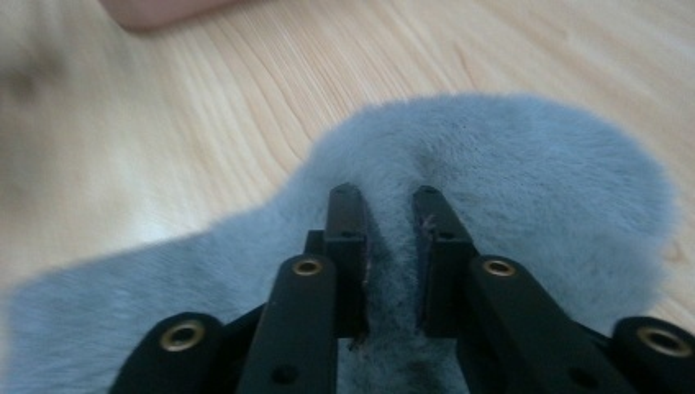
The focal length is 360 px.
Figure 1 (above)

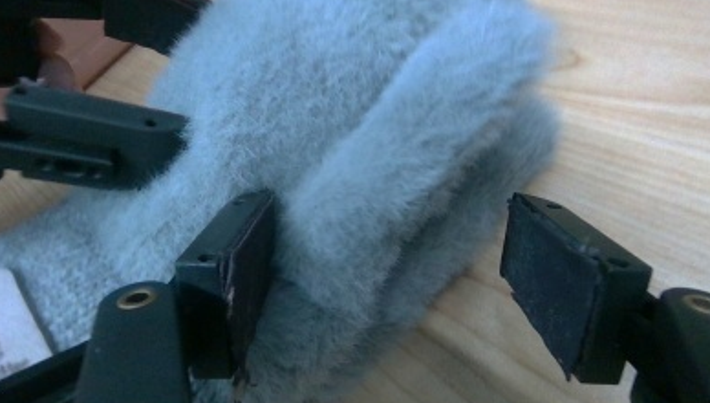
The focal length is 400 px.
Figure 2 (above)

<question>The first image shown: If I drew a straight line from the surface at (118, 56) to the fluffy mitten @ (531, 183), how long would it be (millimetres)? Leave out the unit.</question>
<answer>223</answer>
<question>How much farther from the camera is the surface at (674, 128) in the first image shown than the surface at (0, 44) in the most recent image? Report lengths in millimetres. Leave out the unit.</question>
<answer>27</answer>
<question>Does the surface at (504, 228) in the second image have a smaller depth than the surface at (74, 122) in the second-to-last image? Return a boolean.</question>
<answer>true</answer>
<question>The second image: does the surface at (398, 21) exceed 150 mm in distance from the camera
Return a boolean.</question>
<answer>false</answer>
